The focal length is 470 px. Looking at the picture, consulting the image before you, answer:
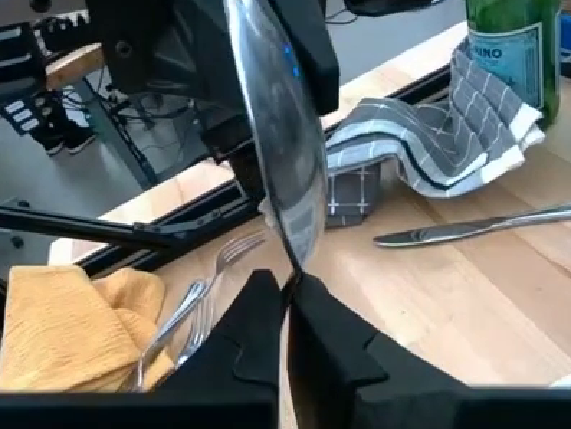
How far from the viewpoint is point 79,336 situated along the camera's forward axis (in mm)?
453

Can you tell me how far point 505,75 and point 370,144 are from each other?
148 millimetres

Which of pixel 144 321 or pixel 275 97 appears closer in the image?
pixel 275 97

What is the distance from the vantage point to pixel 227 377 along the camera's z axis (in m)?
0.061

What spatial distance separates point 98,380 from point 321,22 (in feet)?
1.420

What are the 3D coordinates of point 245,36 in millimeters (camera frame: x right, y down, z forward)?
(-8, -32, 86)

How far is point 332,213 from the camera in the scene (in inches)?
20.47

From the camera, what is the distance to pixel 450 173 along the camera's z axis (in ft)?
1.583

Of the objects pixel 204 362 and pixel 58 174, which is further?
pixel 58 174

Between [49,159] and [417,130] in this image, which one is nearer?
[417,130]

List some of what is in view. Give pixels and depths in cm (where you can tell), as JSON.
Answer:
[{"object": "silver spoon", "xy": [271, 120]}, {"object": "knife", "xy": [509, 220], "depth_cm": 45.8}, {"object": "bowl", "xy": [288, 255]}, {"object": "grey cloth", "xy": [425, 125], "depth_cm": 53.2}]

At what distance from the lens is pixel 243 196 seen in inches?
23.65

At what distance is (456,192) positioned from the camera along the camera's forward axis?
464mm

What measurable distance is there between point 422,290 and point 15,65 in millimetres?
374

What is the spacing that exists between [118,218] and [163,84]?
59.7cm

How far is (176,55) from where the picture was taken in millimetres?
142

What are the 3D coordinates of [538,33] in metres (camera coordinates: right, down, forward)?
(0.231, -0.166, 0.457)

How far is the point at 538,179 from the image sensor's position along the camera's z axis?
486mm
